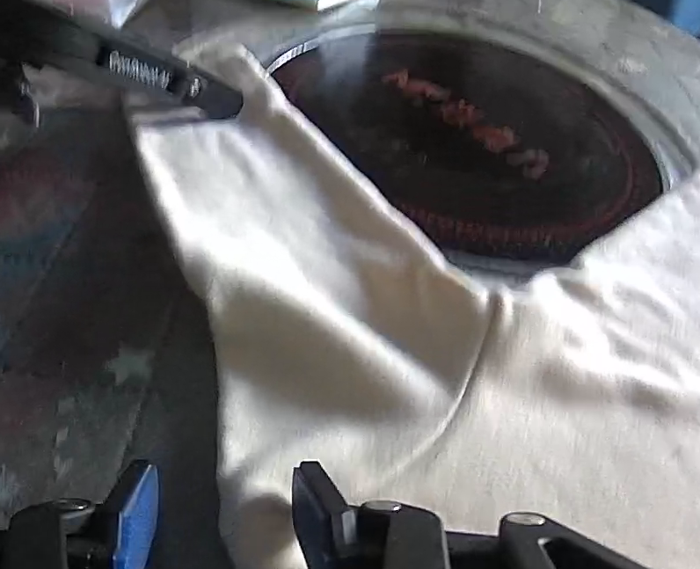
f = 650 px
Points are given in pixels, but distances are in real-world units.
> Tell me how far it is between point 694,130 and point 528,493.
12.4 inches.
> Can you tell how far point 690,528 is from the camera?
7.1 inches.
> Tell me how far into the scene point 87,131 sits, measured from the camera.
12.0 inches.
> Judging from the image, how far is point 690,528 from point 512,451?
2.7 inches.
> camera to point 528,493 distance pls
7.3 inches.
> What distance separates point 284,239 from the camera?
9.9 inches.
